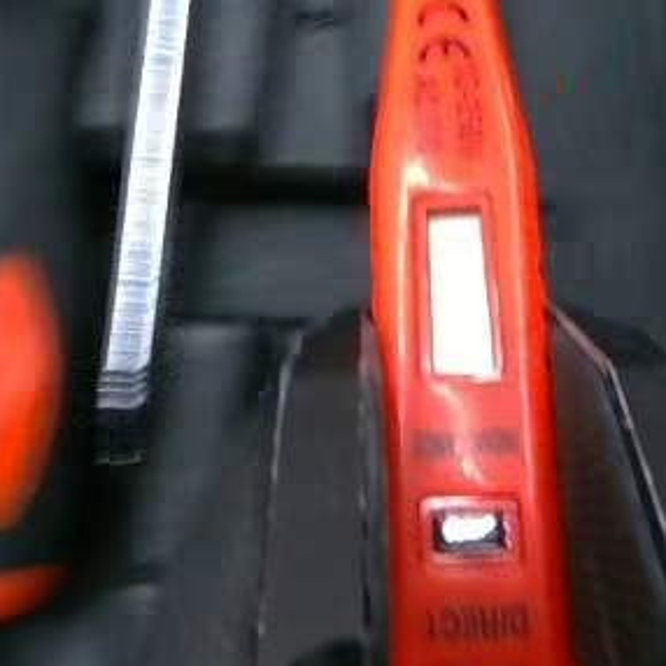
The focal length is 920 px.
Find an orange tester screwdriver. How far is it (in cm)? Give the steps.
Position in the image: (455, 306)
Endpoints: (374, 276), (539, 269)
Size in pixels = sqrt((539 - 374)**2 + (276 - 269)**2) = 165 px
Physical size ~ 1.7 cm
Distance from the camera = focal length * physical size / size in pixels = 920 * 1.7 / 165 = 9.5 cm
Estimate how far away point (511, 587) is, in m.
0.08
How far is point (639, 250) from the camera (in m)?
0.14
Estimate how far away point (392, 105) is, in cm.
10.0
